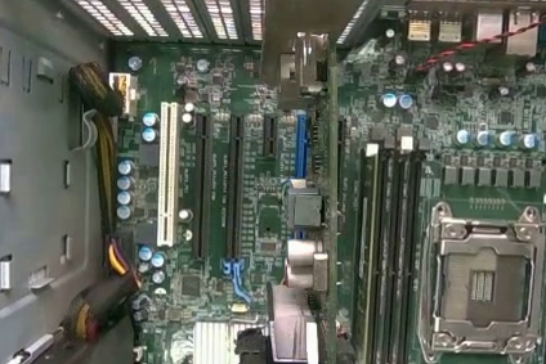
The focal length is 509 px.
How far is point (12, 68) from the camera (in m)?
0.20
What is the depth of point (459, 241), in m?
0.31
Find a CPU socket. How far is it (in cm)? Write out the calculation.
Position in the image: (479, 273)
Opposite edges: (478, 352), (486, 220)
Apparent size = sqrt((486 - 478)^2 + (352 - 220)^2) = 132 px
Actual size: about 8.3 cm
Distance = focal length * actual size / apparent size = 509 * 8.3 / 132 = 32.0 cm
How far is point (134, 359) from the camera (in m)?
0.32
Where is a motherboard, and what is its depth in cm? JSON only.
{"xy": [239, 224], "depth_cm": 31.5}
